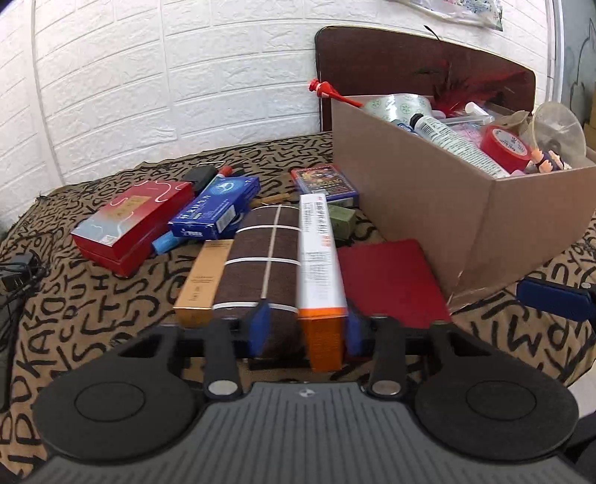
### Give the 3D distance separating the gold box at 205,279 and the spot at pixel 320,327. In meters, please. No need to be exact. Tell me briefly.
0.11 m

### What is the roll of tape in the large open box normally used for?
It is used for sticking or sealing things together.

### Is the open cardboard box at 428,193 less than 0.27 m out from the lens? Write 1 for yes and 0 for no.
1

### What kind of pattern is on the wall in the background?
White brick pattern

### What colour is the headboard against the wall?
The headboard is dark brown.

### Hey, which is nearer the camera, the small green box at 342,219 or the gold box at 205,279? Tell me briefly.
Should be the gold box.

